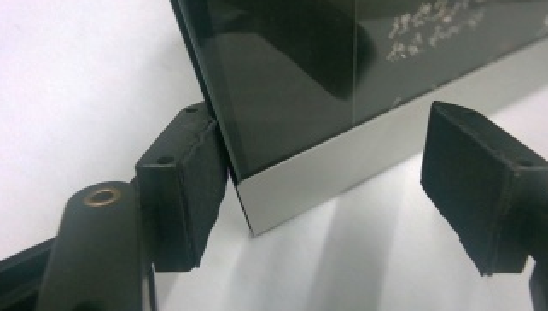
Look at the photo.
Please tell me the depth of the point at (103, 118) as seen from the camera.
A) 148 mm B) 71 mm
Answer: A)
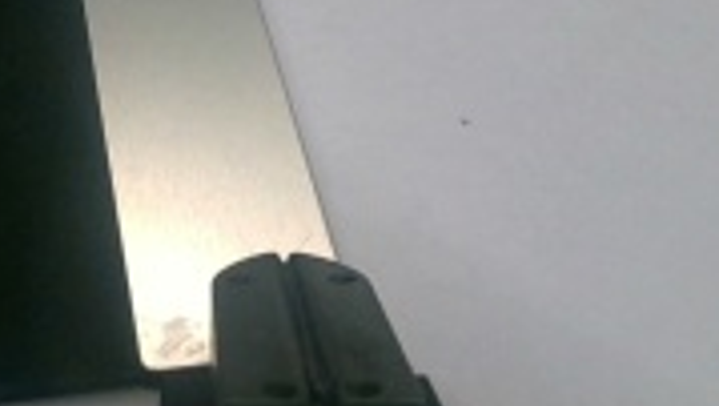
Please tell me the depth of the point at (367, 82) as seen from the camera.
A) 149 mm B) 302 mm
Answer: A)
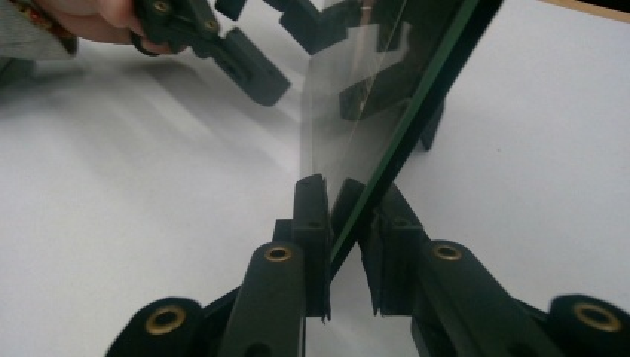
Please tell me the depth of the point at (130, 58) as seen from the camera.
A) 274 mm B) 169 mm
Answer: A)
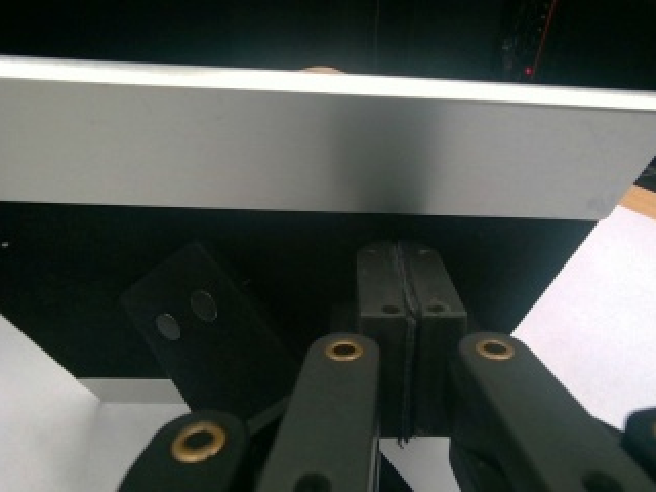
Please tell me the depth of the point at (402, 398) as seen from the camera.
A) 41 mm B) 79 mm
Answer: B)
